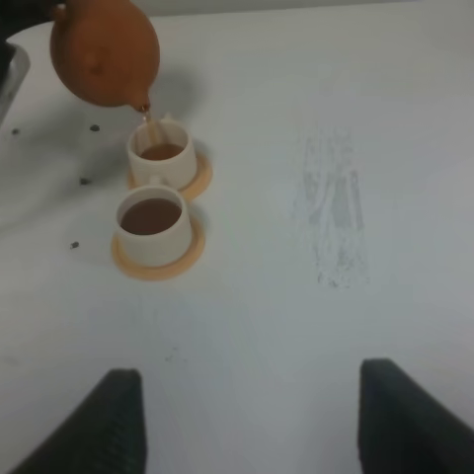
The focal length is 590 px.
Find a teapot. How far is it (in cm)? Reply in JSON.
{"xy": [106, 51], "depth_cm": 38.7}
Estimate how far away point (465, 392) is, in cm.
36.9
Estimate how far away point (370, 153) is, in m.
0.515
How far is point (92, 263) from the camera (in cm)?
46.5
